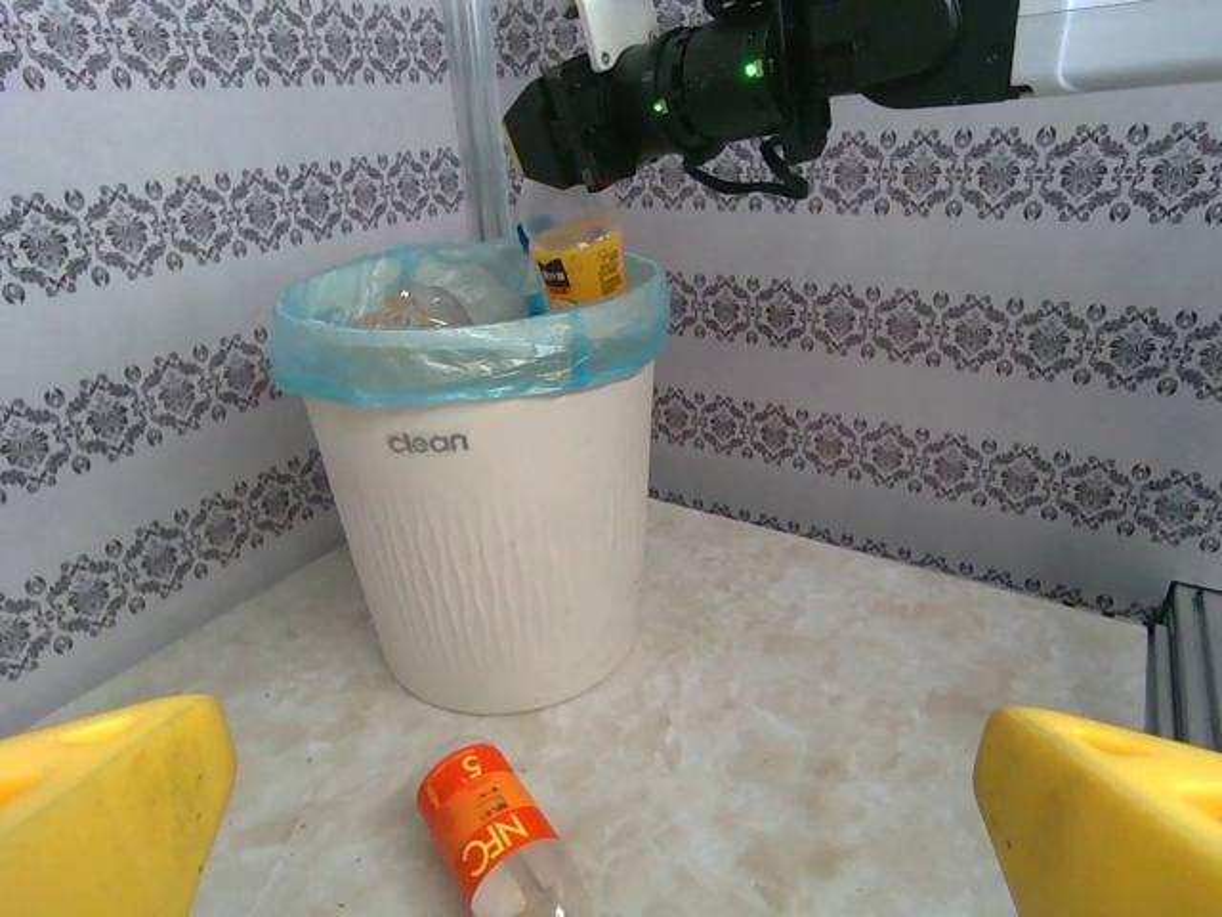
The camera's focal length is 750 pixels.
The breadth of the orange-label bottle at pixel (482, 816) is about 2.2 inches.
